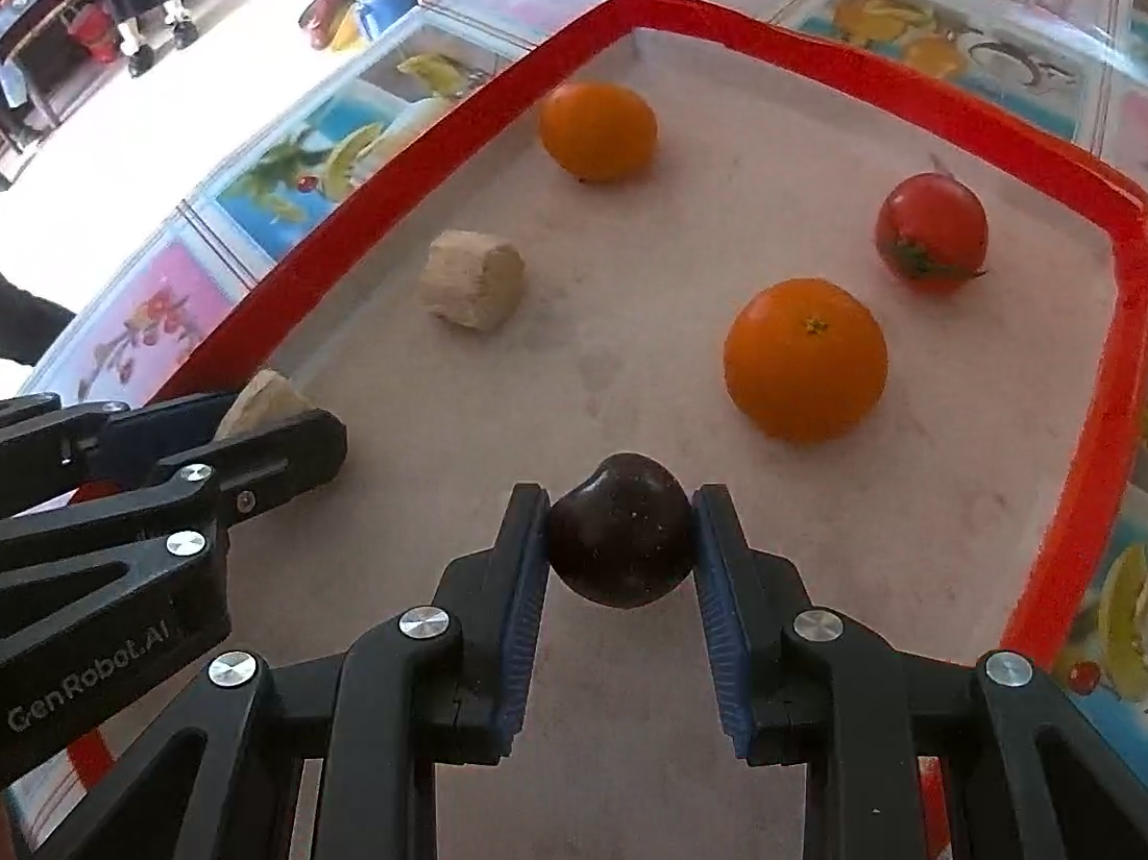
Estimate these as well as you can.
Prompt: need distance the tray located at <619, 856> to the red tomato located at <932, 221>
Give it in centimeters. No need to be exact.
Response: about 16 cm

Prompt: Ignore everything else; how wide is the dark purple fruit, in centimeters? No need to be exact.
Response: about 3 cm

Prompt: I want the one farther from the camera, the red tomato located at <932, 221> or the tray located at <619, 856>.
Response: the red tomato

